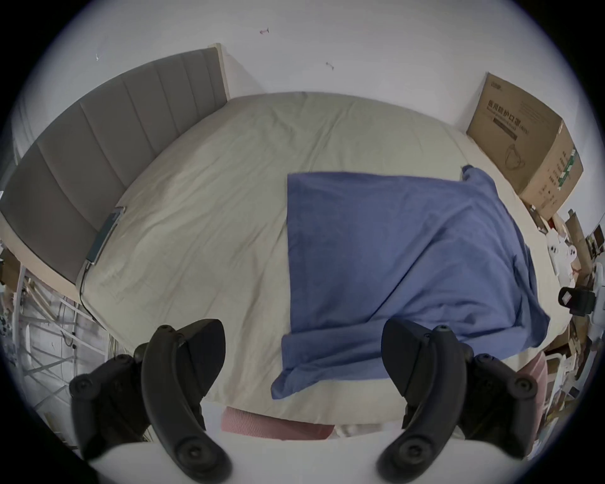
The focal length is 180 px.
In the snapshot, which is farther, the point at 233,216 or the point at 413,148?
the point at 413,148

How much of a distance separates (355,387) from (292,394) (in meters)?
0.068

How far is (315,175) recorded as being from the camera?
1.045ft

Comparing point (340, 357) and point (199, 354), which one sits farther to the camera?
point (340, 357)

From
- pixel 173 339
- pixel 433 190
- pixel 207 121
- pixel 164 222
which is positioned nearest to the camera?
pixel 173 339

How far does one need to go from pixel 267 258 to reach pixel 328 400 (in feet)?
0.614

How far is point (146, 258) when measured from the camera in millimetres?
229

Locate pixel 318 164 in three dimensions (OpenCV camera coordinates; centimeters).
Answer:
(3.1, -15.6, 33.7)

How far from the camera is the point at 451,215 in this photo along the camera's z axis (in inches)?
10.78

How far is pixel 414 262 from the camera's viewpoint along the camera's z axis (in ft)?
0.739

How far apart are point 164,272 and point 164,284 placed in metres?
0.020

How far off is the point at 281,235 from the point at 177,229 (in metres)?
0.185

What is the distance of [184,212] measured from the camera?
280 millimetres

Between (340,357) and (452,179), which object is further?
(452,179)

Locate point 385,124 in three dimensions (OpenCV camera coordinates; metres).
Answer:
(0.287, -0.411, 0.491)

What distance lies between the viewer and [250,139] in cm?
41.2

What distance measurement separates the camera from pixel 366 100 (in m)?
0.673

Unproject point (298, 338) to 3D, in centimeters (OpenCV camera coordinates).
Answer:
(-0.5, 10.5, 17.8)

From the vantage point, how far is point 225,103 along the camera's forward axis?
73.0 centimetres

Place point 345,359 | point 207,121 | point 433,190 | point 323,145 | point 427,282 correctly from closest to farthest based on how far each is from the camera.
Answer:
point 345,359 < point 427,282 < point 433,190 < point 323,145 < point 207,121

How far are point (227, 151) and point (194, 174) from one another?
0.103m

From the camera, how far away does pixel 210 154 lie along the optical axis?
1.256 ft

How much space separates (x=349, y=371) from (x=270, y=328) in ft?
0.330
